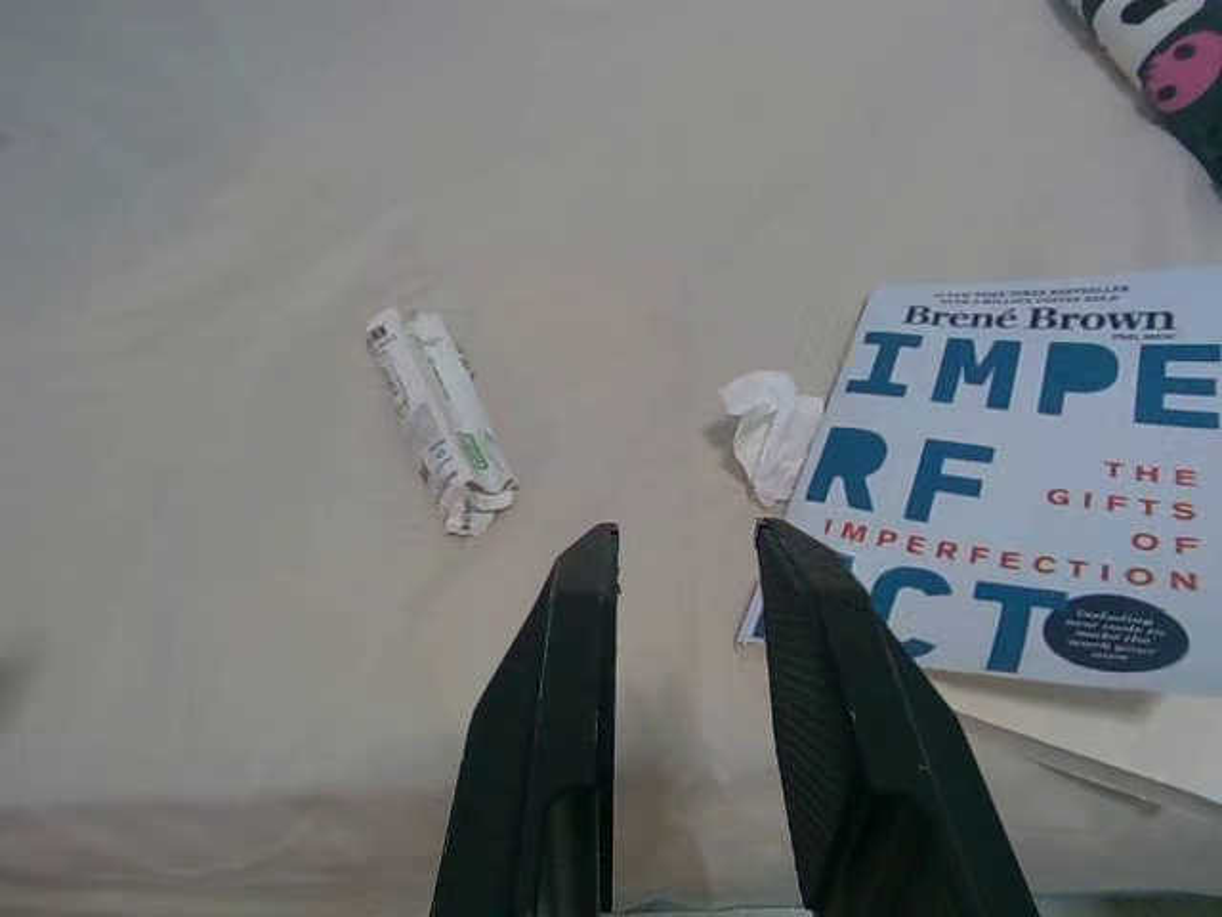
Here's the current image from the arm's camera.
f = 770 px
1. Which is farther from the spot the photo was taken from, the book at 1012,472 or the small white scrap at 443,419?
The small white scrap.
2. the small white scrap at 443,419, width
38 millimeters.
